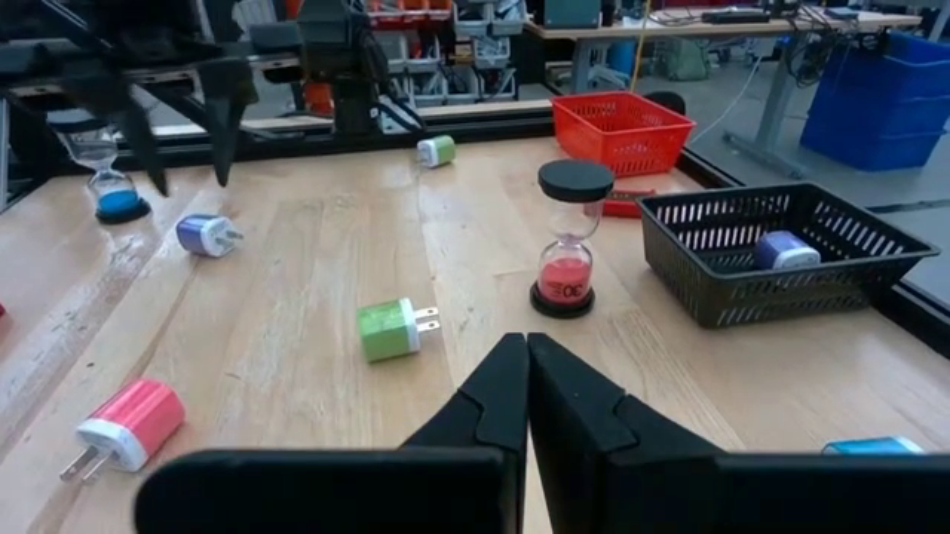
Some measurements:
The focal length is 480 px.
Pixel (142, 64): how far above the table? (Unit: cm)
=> approx. 15.5 centimetres
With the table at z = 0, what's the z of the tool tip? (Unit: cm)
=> approx. 13.7 centimetres
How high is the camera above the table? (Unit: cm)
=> approx. 21.4 centimetres
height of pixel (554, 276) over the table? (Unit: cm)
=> approx. 2.8 centimetres
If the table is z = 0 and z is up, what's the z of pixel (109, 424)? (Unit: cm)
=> approx. 2.7 centimetres
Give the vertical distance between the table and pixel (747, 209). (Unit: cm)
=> approx. 3.6 centimetres
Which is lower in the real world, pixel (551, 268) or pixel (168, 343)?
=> pixel (168, 343)
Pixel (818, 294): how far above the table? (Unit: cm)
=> approx. 2.3 centimetres
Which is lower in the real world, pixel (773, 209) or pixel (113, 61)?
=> pixel (773, 209)
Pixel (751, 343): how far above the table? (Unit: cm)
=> approx. 0.0 centimetres
